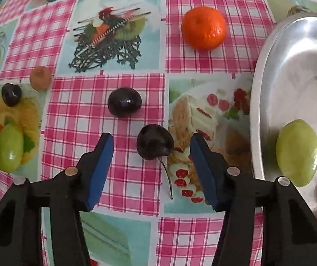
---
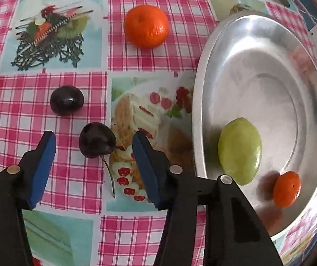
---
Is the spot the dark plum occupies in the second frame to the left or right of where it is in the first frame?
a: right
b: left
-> b
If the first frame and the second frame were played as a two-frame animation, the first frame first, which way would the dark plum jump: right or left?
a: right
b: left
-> b
